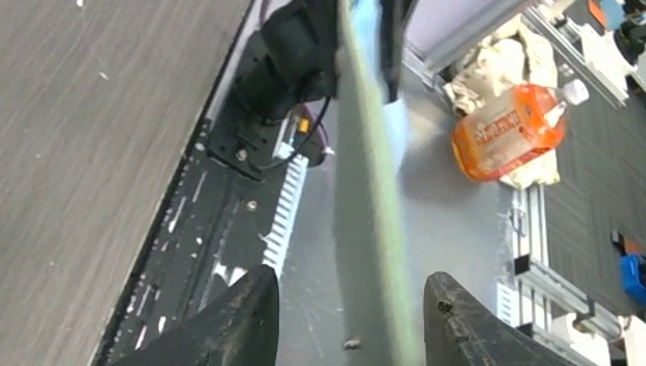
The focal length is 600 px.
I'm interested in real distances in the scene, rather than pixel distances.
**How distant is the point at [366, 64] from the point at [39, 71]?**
about 48.3 cm

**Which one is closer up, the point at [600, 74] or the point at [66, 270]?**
the point at [66, 270]

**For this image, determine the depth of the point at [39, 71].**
about 54.1 cm

